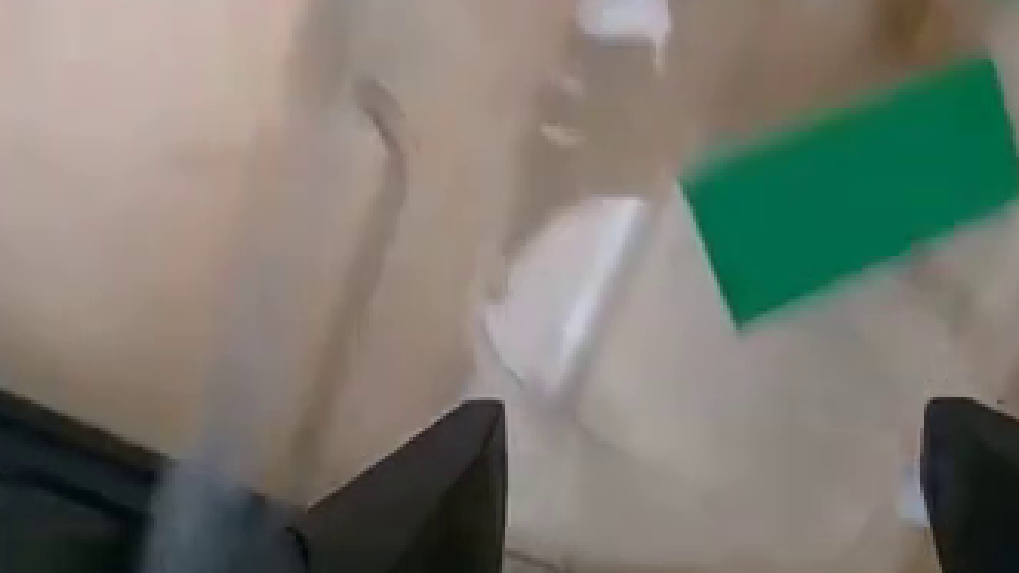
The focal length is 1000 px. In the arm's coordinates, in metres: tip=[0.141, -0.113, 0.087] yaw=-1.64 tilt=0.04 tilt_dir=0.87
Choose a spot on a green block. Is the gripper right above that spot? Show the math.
Green block: pixel (845, 189)
Going straight down, the gripper lands at: (678, 210)
Error right in the picture ≈ 0.030 m
Error up in the picture ≈ 0.009 m
Picture right, in the arm's axes = (cos(yaw), sin(yaw)) = (cos(-1.64), sin(-1.64)) = (-0.069, -0.998)
Picture up, in the arm's axes = (-sin(yaw), cos(yaw)) = (0.998, -0.069)
Move = error right × picture right + error up × picture up = 0.030 × (-0.069, -0.998) + 0.009 × (0.998, -0.069) = (0.007, -0.031) m
New position = tip + move = (0.141, -0.113) + (0.007, -0.031) = (0.148, -0.144) m
Distance to move = √(0.007² + (-0.031)²) = 0.032 m
Lined up (within 0.02 m)? 0.032 ≥ 0.02, so no
